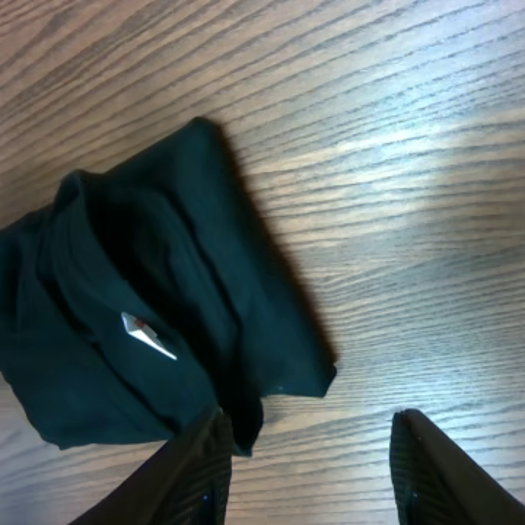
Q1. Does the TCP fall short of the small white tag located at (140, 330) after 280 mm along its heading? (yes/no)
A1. no

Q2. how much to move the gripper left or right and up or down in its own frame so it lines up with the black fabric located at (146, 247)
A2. The alignment correction needed for the black fabric located at (146, 247) in the gripper frame is 9.4 cm left and 3.4 cm down.

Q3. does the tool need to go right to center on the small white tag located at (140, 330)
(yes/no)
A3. no

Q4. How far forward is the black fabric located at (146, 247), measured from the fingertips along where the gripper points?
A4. Looks like 17.7 cm.

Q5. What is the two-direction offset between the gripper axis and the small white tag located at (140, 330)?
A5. In the gripper's frame, pointing the fingers straight at the small white tag located at (140, 330) calls for a shift of 9.4 cm left and 7.2 cm down.

